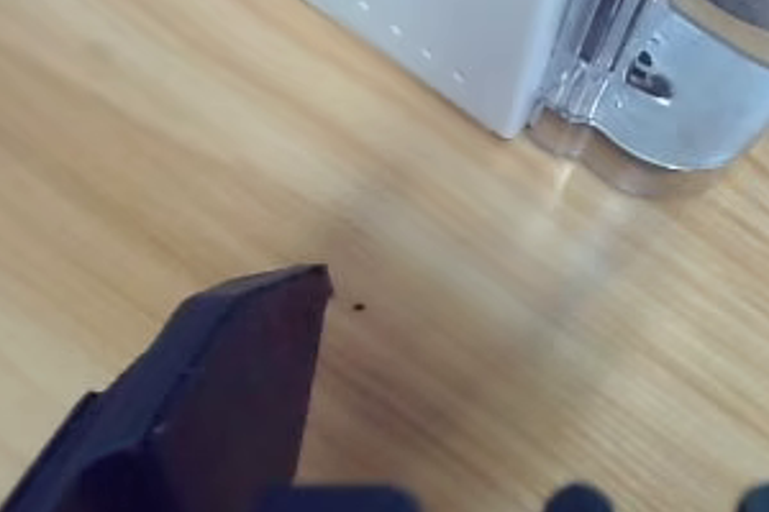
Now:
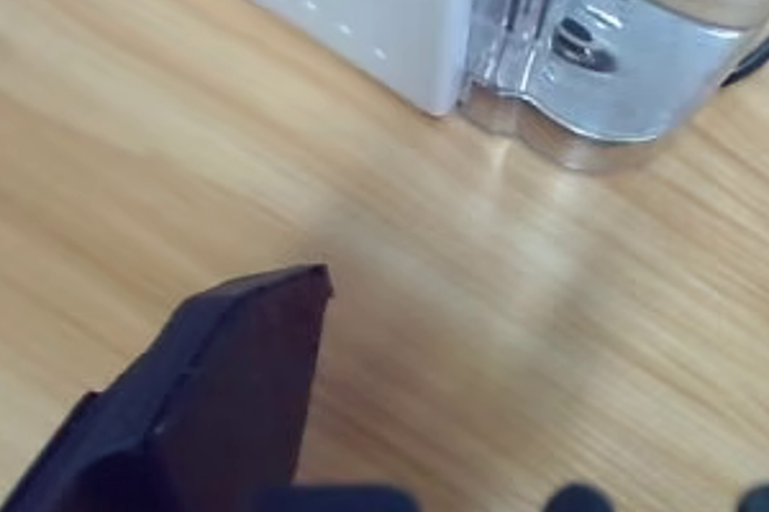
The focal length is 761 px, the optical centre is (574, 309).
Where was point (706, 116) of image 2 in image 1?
[761, 147]
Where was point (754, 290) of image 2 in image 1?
out of view
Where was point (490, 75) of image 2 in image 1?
[561, 101]
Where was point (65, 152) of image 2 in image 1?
[157, 158]
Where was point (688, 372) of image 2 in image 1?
[736, 393]
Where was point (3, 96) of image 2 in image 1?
[101, 102]
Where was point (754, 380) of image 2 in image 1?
out of view
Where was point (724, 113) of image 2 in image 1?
out of view
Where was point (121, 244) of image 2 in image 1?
[207, 248]
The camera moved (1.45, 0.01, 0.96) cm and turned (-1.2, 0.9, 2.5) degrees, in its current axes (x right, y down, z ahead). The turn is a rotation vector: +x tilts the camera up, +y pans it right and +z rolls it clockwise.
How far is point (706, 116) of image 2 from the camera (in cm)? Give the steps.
Match in image 1: (761, 147)
Lens distortion: small
Corrected for the turn = (761, 147) rotated by (1.2, -0.9, -2.5) degrees = (742, 123)
Disparity in x = 742 − 706 = 36 px
Pixels from centre = 742 − 574 = 168 px
Depth = (focal length × move right − pixels from centre × move ahead) ÷ disparity = (761 × 1.45 − 168 × 0.96) ÷ 36 = (1103.45 − 161.28) ÷ 36 = 942.17 ÷ 36 = 26.2 cm
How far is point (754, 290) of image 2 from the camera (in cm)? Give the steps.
Match in image 1: out of view, so can't triangulate
Depth by eye ≈ 25.7 cm
